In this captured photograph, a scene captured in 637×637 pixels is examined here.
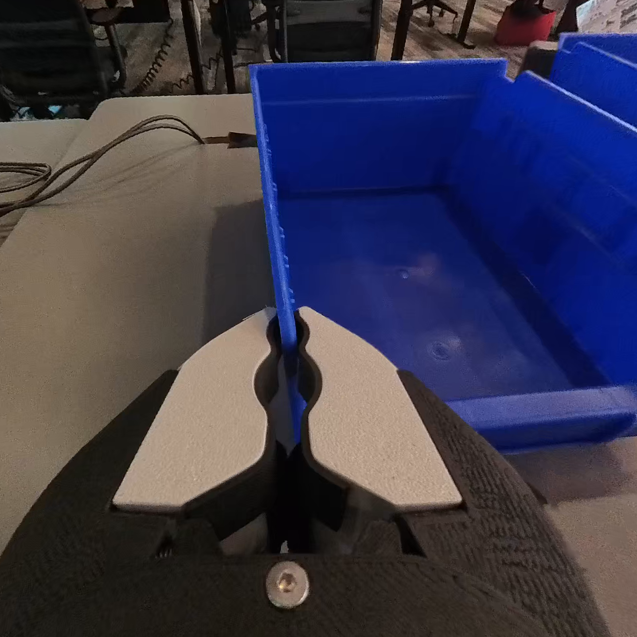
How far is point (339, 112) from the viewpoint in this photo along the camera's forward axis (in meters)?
0.32

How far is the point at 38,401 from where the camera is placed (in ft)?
0.62

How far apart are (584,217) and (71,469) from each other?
0.30m

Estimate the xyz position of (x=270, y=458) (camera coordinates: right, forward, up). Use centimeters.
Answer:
(-1.0, 7.0, -2.8)

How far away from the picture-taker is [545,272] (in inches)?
10.74

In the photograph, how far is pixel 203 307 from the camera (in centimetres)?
25.0

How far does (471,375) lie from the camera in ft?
0.73

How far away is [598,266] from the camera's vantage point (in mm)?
236

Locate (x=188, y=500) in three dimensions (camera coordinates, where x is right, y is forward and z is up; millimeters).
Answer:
(-24, 60, -33)

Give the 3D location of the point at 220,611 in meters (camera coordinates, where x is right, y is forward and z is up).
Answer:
(-0.013, 0.043, -0.039)

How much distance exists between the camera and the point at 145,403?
8.0 centimetres

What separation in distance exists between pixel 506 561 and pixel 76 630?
0.06m

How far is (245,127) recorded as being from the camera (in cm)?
46.9

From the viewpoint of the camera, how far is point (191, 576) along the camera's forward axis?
0.05 meters

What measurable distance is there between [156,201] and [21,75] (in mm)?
1885
